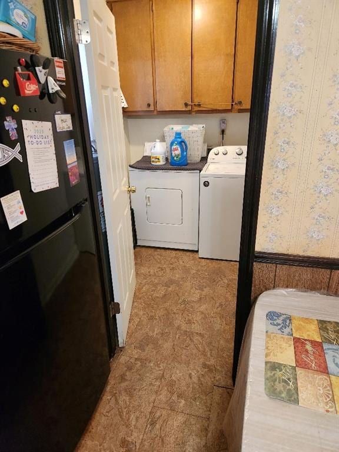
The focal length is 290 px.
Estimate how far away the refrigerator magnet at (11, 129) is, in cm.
84.3
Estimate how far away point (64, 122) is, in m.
1.109
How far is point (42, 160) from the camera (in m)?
0.967
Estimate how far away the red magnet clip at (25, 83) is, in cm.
88.6
